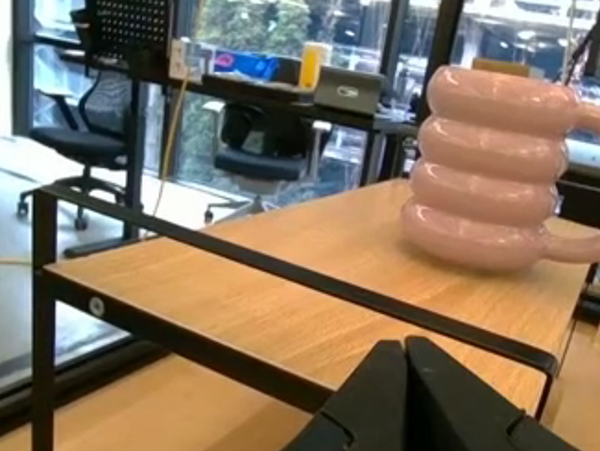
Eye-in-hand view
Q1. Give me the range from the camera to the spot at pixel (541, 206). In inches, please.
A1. 12.2

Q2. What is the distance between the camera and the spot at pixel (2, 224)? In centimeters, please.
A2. 258.4

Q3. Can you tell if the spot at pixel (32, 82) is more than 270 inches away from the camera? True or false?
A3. False.

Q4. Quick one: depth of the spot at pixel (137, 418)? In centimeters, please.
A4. 39.0

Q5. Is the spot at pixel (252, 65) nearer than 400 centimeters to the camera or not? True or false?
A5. True.

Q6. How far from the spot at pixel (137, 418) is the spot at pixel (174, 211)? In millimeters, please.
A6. 2554

